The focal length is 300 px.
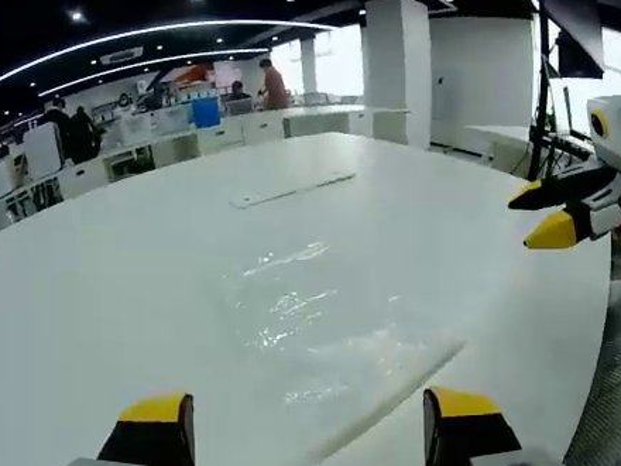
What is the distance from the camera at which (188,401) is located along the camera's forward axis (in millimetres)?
92

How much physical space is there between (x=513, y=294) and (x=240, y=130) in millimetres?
2496

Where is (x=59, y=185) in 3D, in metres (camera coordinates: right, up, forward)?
(-1.752, 0.381, 1.536)

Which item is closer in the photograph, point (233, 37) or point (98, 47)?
point (98, 47)

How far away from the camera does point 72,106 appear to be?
4.475m

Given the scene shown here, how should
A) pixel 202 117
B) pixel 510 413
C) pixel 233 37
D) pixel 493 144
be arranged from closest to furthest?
pixel 510 413, pixel 493 144, pixel 202 117, pixel 233 37

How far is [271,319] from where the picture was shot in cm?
27.7

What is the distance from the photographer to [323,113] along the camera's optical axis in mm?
3160

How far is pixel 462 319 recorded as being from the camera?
10.24 inches

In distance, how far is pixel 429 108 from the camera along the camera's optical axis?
4.095 m

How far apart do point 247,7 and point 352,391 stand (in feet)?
19.270

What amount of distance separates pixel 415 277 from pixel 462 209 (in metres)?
0.256

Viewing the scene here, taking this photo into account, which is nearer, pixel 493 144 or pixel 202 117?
pixel 493 144

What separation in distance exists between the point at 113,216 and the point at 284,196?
0.388 meters

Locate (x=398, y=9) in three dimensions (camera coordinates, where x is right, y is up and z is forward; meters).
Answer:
(1.283, 3.278, 3.298)

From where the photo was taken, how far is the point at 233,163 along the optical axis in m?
0.886

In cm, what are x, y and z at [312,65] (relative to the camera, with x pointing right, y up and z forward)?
(6.2, 351.9, 557.7)

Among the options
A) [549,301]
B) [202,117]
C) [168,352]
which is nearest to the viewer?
[168,352]

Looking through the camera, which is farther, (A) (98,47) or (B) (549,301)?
(A) (98,47)

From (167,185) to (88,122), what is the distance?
5.590 ft

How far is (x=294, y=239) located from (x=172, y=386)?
26.3 centimetres

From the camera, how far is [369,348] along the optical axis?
0.239 meters

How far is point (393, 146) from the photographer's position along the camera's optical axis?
41.15 inches
